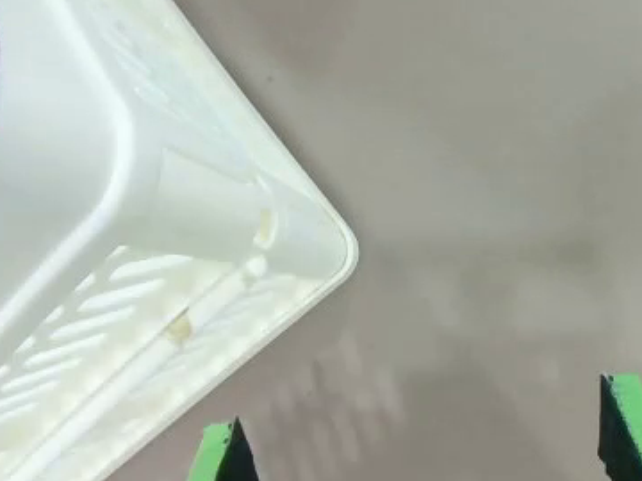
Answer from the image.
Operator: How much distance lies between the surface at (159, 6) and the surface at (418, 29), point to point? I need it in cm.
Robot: 11.8 centimeters
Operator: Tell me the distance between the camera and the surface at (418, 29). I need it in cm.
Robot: 26.0 centimeters
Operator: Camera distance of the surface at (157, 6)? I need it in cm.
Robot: 27.6 centimeters
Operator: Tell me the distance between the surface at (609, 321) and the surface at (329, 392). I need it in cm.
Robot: 11.4 centimeters
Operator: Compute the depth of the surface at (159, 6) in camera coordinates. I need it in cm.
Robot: 27.8 centimeters
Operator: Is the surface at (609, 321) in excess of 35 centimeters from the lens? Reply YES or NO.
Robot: NO
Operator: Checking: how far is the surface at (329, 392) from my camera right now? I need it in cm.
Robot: 25.6 centimeters
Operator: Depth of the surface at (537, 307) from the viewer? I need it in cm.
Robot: 23.6 centimeters
